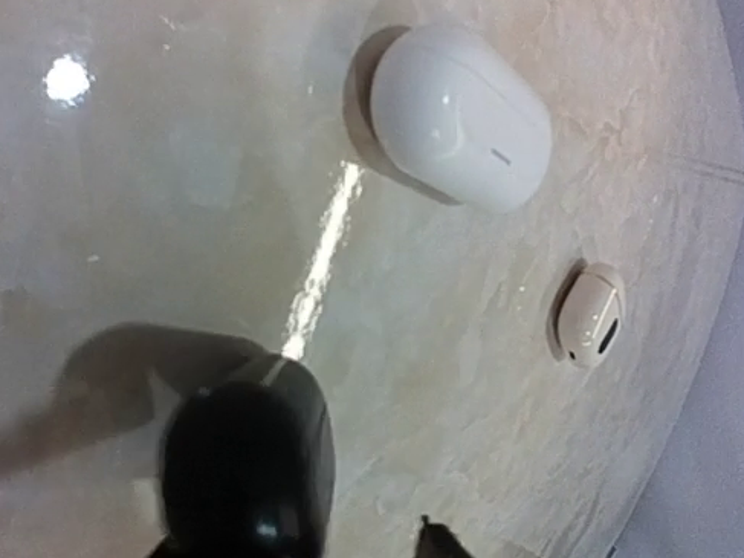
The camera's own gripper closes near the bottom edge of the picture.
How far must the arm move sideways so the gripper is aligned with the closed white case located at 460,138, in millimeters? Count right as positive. 35
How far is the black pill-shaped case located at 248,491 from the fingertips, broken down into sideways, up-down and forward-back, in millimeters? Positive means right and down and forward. (-8, -35, -16)
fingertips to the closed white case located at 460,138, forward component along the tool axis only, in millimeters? 57
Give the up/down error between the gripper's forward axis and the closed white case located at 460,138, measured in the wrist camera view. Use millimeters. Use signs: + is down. -69
